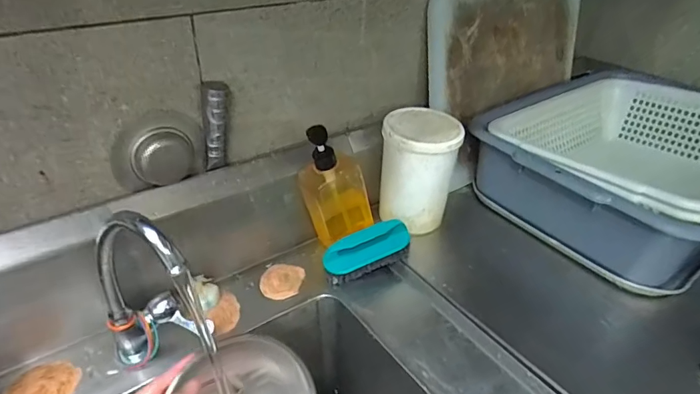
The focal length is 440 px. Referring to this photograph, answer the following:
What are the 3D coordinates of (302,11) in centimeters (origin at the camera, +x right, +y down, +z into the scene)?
(-5.9, -23.3, 55.2)

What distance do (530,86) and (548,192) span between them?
297mm

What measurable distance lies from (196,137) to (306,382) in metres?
0.317

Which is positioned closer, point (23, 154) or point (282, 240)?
point (23, 154)

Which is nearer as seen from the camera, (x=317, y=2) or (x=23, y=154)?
(x=23, y=154)

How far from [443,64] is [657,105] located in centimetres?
51.1

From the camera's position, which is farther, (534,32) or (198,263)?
(534,32)

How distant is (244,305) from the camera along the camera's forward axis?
60.4 centimetres

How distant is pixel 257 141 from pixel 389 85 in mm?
245

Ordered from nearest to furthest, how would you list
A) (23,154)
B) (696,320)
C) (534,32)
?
(23,154)
(696,320)
(534,32)

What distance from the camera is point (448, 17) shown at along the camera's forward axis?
26.40 inches

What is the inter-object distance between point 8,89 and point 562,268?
72.1cm

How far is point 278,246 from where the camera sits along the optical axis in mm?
659

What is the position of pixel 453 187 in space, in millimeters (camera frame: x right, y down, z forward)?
(199, -19, 842)

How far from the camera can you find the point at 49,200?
1.558 ft

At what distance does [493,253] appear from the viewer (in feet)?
2.533

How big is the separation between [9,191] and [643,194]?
721 millimetres

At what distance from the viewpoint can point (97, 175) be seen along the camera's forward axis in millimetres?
495

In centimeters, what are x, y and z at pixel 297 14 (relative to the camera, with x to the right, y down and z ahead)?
(-6.6, -22.8, 55.0)

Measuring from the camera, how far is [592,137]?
0.955 m

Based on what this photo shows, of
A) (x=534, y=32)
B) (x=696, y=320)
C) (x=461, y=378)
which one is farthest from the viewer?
(x=534, y=32)

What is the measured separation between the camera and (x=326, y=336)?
26.27 inches

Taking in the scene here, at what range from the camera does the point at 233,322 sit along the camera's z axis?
0.574m
